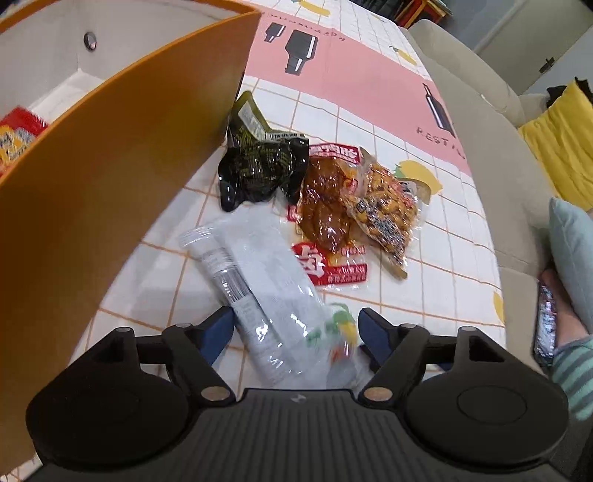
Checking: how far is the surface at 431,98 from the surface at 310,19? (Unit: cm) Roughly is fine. about 28 cm
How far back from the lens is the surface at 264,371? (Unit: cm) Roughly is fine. about 15 cm
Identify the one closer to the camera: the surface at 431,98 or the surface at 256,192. the surface at 256,192
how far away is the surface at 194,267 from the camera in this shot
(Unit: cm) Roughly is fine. about 16 cm
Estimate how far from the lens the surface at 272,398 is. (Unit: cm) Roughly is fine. about 6 cm
